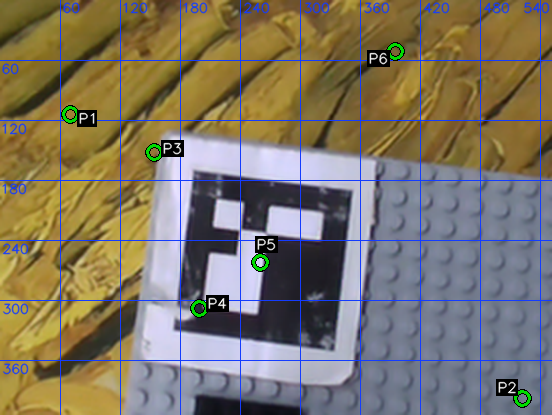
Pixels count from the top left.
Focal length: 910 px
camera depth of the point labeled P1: 286 mm
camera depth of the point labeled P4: 279 mm
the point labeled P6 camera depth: 292 mm
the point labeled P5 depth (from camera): 281 mm
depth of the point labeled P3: 287 mm
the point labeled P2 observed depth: 281 mm
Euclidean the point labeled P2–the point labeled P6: 114 mm
